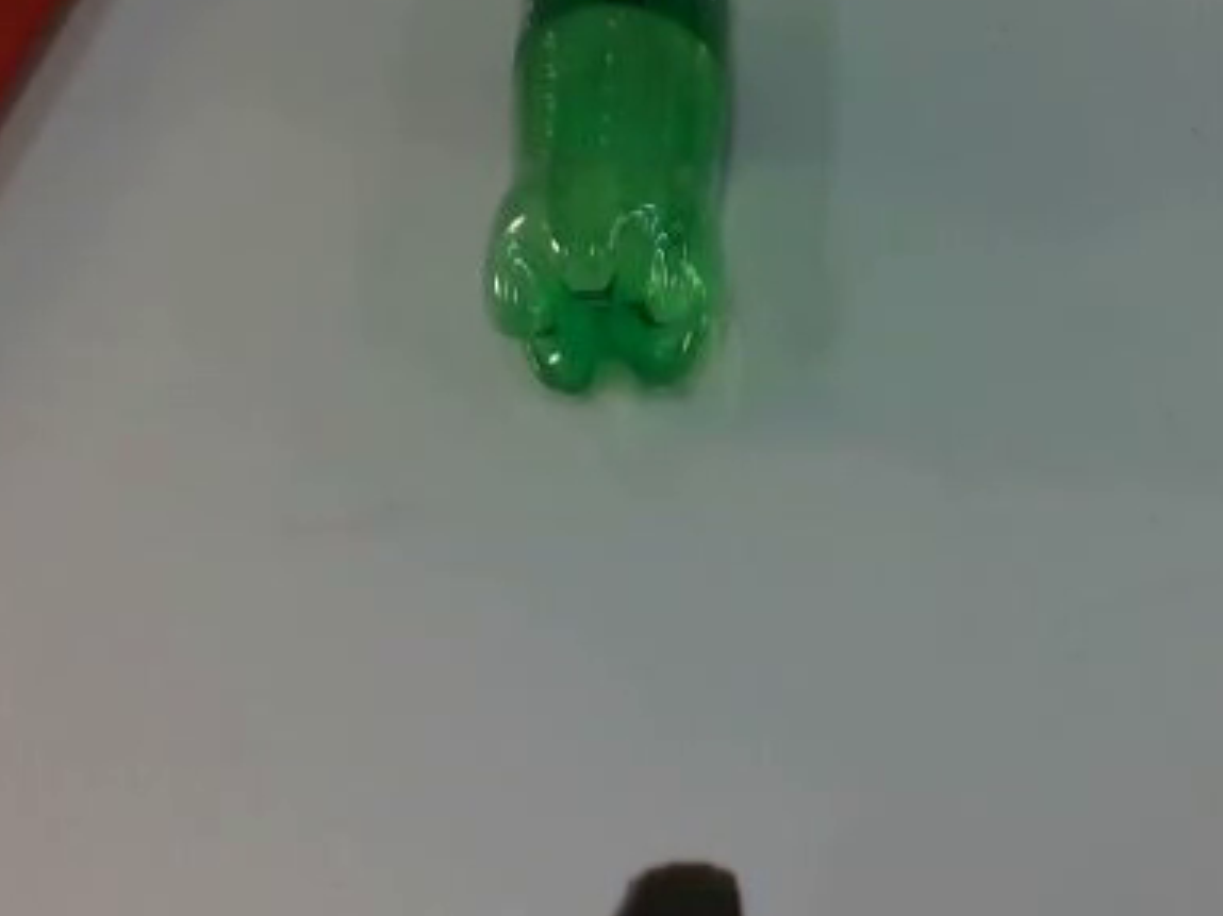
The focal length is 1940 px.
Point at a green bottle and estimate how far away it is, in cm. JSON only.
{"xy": [601, 263], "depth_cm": 48.9}
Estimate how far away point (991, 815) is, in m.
0.435
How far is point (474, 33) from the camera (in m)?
0.624
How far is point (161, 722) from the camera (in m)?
0.458
